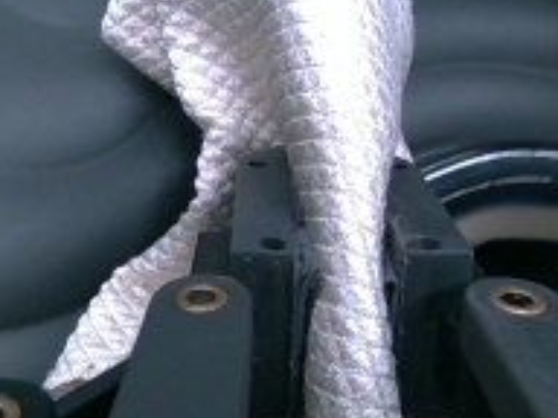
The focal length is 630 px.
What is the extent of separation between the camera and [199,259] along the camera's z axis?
0.088 metres

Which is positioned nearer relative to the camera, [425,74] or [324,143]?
[324,143]

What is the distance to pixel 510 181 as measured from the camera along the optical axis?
128 millimetres

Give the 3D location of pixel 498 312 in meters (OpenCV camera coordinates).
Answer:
(0.024, 0.011, 0.070)

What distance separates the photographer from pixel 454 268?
3.10 inches

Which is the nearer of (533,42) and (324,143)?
(324,143)

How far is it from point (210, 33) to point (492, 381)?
0.066m

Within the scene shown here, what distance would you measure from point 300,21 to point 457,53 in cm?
7.8

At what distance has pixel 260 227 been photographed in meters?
0.083

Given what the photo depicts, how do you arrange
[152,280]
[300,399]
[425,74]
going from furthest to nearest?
1. [425,74]
2. [152,280]
3. [300,399]

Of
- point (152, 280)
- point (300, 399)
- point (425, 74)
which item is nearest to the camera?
point (300, 399)

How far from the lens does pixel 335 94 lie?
0.085 m

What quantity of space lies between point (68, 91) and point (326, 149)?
0.077m

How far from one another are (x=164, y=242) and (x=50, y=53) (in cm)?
5.6

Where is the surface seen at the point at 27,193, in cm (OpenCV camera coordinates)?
(-5.6, -0.4, 13.9)

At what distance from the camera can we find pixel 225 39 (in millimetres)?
99

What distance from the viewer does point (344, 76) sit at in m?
0.085

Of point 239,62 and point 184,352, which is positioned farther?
point 239,62

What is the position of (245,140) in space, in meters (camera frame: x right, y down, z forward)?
(-0.006, -0.012, 0.109)

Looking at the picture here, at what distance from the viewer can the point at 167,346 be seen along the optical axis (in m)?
0.064

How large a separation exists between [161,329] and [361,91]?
4.2cm

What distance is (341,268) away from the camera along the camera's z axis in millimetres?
82
